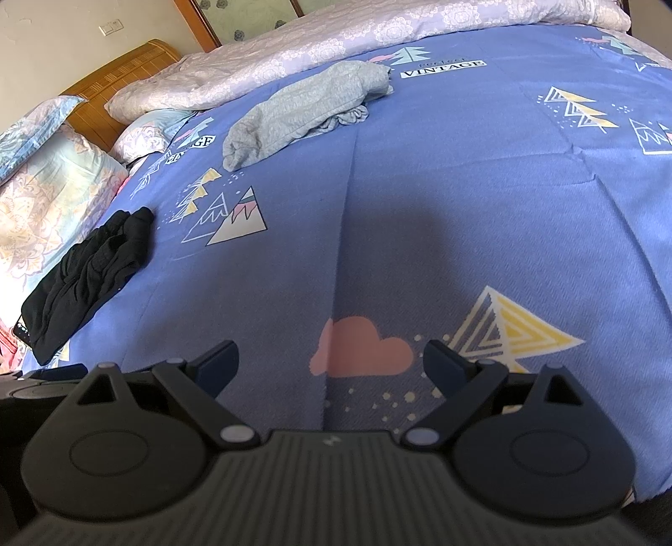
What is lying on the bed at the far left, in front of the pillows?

It is a crumpled piece of black clothing or fabric.

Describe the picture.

A gripper is held over a bed with a blue patterned sheet, with a grey cloth, a black garment, pillows and a floral quilt on it, and a wooden headboard behind.

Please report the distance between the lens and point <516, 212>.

20.6 centimetres

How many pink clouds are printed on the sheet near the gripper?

There is one pink cloud.

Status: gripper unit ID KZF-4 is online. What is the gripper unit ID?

The gripper unit ID is KZF-4.

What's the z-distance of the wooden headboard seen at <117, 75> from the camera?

98.3 centimetres

